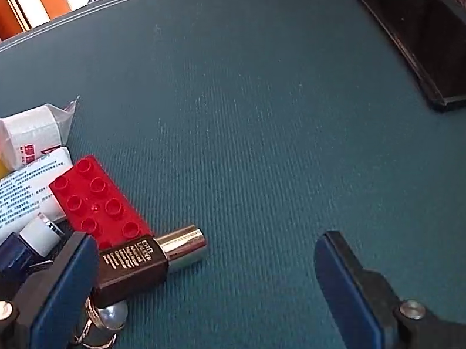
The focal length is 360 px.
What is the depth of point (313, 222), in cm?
17.3
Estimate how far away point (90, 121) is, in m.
0.276
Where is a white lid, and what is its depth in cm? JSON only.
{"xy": [41, 233], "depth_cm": 18.3}
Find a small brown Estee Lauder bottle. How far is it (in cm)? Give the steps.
Pixel: (135, 265)
Edges: (134, 238), (155, 286)
Size in pixels = sqrt((155 - 134)**2 + (286 - 238)**2) = 52 px
Real size ~ 2.3 cm
Depth = focal length * real size / size in pixels = 360 * 2.3 / 52 = 15.9 cm
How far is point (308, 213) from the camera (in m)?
0.177
